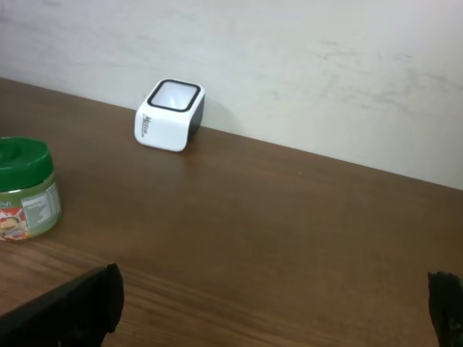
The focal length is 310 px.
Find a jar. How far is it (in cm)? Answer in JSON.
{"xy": [9, 178], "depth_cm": 27.4}
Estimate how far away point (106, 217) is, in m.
0.361
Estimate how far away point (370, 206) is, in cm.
49.5
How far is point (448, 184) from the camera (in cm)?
61.9
